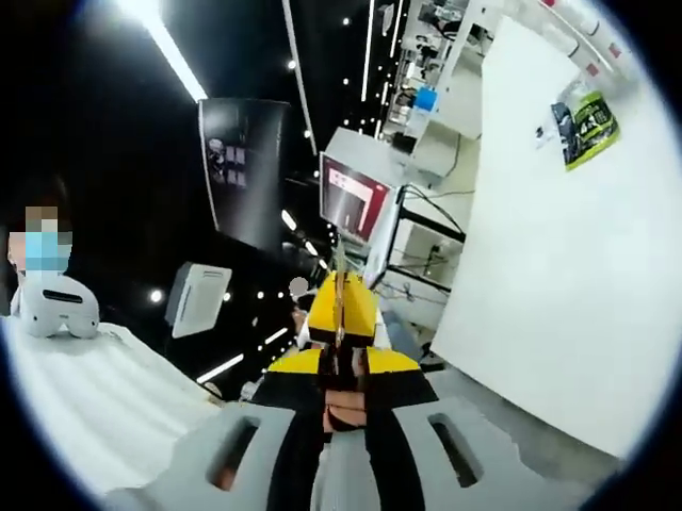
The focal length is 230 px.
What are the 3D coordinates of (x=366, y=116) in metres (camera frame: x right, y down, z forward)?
(0.569, -3.382, 4.909)

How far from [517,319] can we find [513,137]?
1.284 feet

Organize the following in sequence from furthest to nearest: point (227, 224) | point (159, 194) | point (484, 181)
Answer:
point (159, 194)
point (227, 224)
point (484, 181)

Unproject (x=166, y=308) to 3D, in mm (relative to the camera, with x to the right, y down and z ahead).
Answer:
(-2201, 710, 2107)

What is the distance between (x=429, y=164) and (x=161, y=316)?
452.7cm

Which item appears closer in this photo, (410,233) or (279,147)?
(279,147)

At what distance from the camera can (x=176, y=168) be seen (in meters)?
1.673

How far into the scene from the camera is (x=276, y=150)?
1.923 ft

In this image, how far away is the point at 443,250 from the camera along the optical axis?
2076 mm

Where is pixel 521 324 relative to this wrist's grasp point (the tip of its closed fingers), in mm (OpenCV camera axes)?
(207, 34, 73)

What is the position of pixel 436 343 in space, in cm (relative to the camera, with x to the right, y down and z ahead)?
(18.9, 18.8, 40.4)

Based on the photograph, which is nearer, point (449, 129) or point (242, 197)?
point (242, 197)

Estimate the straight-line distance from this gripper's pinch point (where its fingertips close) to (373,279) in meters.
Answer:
0.401

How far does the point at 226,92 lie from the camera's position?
1.700 meters

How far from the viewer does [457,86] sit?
1797 mm

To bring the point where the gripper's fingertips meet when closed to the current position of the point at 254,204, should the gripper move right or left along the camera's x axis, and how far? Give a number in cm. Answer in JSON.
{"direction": "left", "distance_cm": 33.1}

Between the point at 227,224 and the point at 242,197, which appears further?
the point at 227,224

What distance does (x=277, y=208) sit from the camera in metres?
0.741

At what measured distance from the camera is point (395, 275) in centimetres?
171.7

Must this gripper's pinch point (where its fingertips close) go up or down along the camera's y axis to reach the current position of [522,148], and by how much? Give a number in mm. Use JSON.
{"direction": "up", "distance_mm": 256}

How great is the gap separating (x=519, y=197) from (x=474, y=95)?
2.559 meters

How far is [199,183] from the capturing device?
207.6 cm

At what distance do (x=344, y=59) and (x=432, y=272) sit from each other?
13.987 ft

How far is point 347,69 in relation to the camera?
141.27 inches

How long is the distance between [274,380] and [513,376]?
0.847 ft

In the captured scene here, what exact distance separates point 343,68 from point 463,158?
9.721 ft

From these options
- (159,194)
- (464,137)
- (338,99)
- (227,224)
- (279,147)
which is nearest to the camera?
(279,147)
